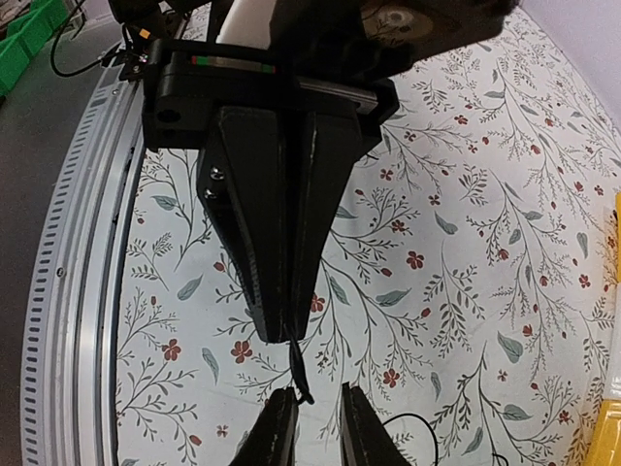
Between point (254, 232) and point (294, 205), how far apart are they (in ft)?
0.05

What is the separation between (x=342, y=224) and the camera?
0.989 feet

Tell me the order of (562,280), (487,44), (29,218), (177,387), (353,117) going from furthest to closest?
(487,44)
(29,218)
(562,280)
(177,387)
(353,117)

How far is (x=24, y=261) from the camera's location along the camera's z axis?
0.29 meters

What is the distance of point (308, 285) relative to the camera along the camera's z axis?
0.11 m

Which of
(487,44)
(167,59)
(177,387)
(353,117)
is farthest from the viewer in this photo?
(487,44)

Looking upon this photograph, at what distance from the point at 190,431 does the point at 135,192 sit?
0.25 metres

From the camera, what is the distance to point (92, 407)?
0.745 ft

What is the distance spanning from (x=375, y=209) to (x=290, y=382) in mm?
172

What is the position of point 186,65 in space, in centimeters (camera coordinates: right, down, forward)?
(-4.0, -5.2, 9.1)

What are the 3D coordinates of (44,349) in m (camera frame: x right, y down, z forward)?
(-0.274, 0.122, 0.246)

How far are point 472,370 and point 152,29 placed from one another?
23.24 inches

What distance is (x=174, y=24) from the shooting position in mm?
460

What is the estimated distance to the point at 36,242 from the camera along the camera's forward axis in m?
0.30

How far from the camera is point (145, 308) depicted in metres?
0.27

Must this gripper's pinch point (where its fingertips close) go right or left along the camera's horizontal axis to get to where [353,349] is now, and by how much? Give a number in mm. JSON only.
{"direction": "right", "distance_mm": 32}

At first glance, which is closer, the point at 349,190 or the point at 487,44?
the point at 349,190

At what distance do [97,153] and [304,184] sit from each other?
0.37m

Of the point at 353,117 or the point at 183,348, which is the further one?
the point at 183,348

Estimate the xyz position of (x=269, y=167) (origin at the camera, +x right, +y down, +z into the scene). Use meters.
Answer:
(-0.013, -0.020, 0.100)

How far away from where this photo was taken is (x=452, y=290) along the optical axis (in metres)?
0.27

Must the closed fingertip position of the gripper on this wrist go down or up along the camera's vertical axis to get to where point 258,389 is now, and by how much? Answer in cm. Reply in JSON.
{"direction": "down", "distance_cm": 7.4}

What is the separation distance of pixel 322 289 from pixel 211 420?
14.5cm

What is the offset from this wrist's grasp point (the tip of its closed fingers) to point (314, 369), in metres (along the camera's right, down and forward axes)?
(0.001, 0.057, 0.154)

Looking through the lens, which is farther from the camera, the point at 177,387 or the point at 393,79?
the point at 393,79

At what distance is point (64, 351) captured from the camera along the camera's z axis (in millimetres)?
248

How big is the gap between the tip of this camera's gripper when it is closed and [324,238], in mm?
53
